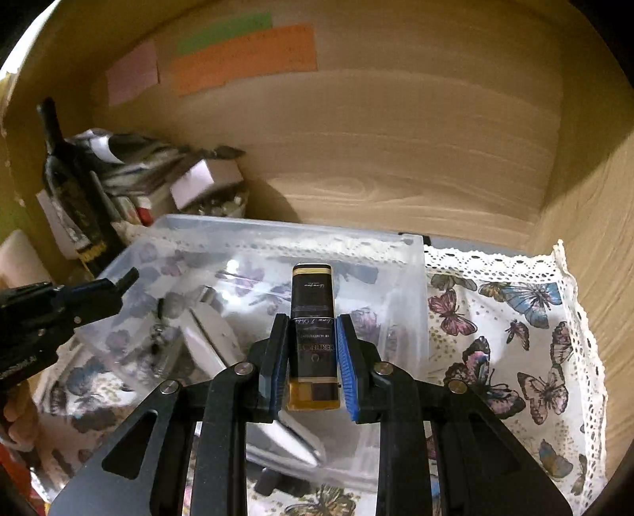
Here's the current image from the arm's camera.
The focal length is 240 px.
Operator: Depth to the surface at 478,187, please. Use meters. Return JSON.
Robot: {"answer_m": 0.243}
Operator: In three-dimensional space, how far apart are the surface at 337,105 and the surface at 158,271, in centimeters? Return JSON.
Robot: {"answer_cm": 29.0}
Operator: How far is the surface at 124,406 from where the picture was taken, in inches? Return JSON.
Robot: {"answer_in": 5.4}
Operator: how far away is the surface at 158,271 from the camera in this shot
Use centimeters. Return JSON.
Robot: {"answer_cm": 26.2}
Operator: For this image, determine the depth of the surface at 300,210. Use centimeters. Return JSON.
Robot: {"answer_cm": 33.7}
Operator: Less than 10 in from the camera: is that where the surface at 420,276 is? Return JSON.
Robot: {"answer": true}
